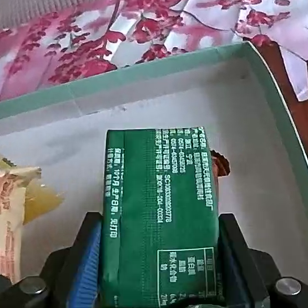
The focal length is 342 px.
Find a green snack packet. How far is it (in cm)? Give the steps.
Pixel: (159, 218)
Endpoints: (104, 223), (217, 218)
Apparent size = √((217 − 104)² + (223 − 218)²) = 113 px
True size ≈ 3.8 cm
Depth = focal length × true size / apparent size = 342 × 3.8 / 113 = 11.5 cm
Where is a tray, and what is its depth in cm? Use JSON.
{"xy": [84, 87], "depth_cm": 22.1}
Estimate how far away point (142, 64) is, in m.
0.210
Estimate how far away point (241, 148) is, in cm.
19.0
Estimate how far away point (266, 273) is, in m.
0.085
